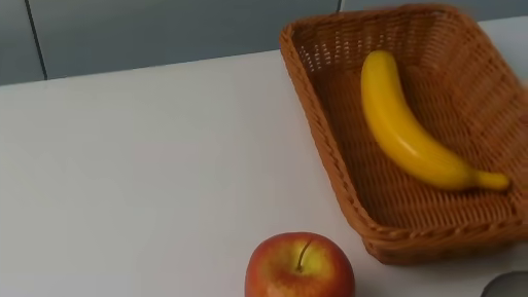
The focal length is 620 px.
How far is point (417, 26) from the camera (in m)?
0.634
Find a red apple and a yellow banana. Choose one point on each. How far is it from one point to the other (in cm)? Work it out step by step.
Red apple: pixel (300, 288), depth ≈ 41.8 cm
Yellow banana: pixel (410, 124), depth ≈ 54.9 cm
Difference in the image plane ≈ 17.0 cm
Depth difference = 54.9 - 41.8 = 13.1 cm
Total distance = sqrt(difference in the image plane^2 + depth difference^2) = sqrt(17.0^2 + 13.1^2) = 21.5 cm
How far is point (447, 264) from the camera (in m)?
0.514
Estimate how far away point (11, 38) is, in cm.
70.0
